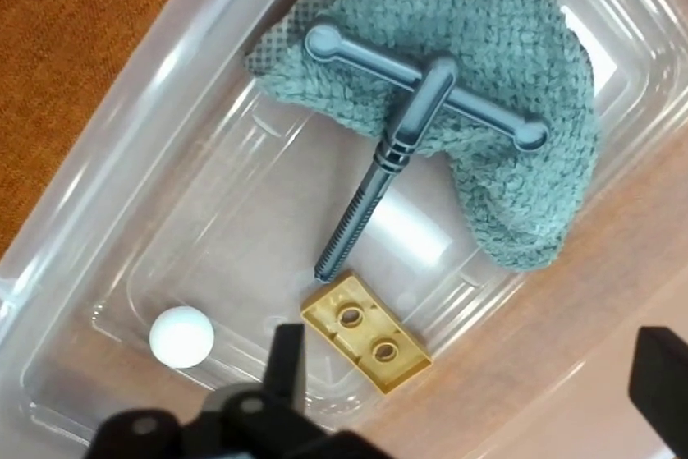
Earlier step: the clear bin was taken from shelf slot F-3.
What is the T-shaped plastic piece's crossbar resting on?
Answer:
The fuzzy cloth item
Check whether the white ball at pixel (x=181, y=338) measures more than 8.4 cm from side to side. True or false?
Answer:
False
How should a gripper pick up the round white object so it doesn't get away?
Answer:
Close the fingers gently around its middle so it doesn't roll off.
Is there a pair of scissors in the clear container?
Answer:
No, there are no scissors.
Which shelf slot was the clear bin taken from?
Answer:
Slot F-3
